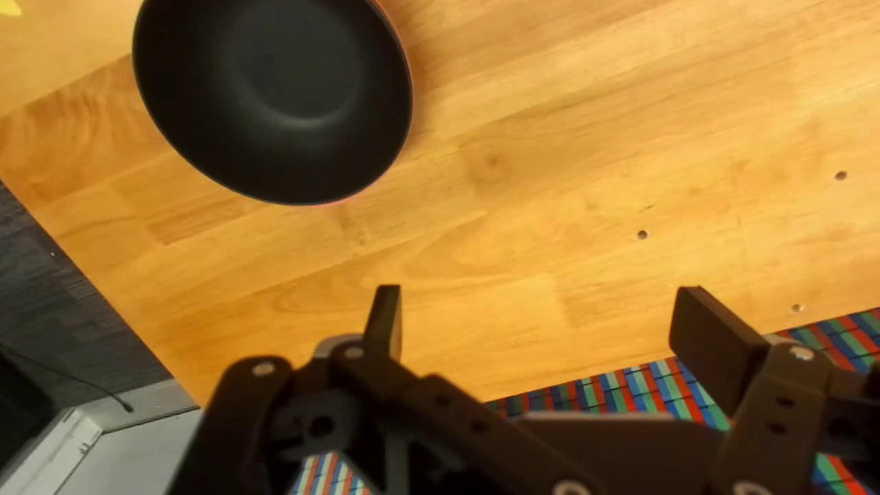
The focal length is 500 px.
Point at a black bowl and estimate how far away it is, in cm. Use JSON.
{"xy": [289, 96], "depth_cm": 38.1}
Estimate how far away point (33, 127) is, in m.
0.43
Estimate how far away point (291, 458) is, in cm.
11.1
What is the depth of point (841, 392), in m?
0.11
